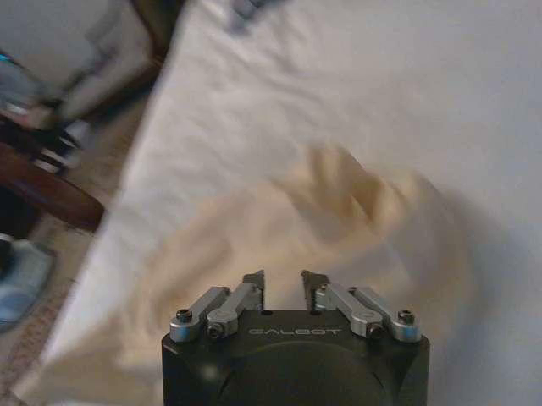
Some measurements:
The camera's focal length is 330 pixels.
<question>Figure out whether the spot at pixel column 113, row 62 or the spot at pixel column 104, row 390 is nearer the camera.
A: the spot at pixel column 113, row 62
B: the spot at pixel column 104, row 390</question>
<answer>B: the spot at pixel column 104, row 390</answer>
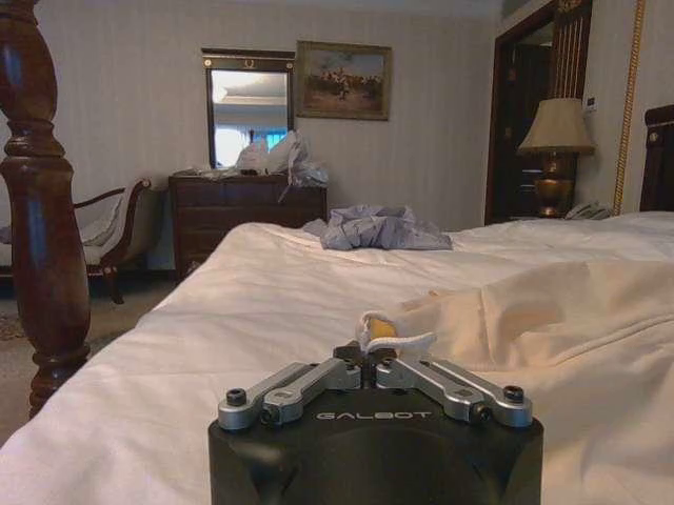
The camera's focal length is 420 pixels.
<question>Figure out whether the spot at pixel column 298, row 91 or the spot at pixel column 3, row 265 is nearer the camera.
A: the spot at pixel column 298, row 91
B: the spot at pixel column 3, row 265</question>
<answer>B: the spot at pixel column 3, row 265</answer>
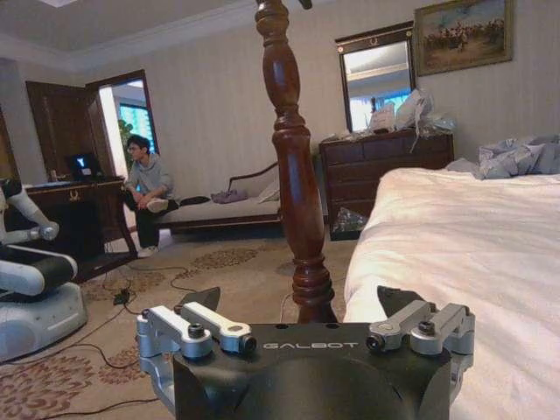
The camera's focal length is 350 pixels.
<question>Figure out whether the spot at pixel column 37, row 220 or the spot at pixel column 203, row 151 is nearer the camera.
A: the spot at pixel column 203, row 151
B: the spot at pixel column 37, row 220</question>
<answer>B: the spot at pixel column 37, row 220</answer>
